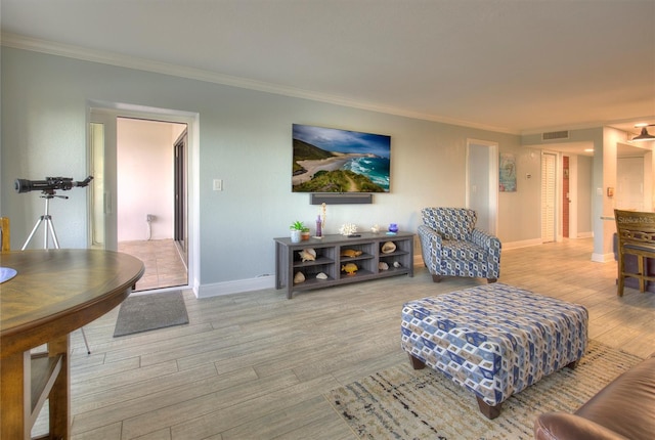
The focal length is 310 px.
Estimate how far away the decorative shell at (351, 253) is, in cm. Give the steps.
Edge pixels: (341, 252), (362, 253)
Physical size: about 26.6 cm
Apparent size = sqrt((362 - 341)^2 + (253 - 252)^2) = 21 px
Distance from the camera = focal length * physical size / apparent size = 310 * 26.6 / 21 = 392.7 cm
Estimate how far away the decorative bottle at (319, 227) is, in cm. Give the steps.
Edge pixels: (319, 214), (319, 237)
Physical size: about 27.1 cm
Apparent size = 237 - 214 = 23 px
Distance from the camera = focal length * physical size / apparent size = 310 * 27.1 / 23 = 365.3 cm
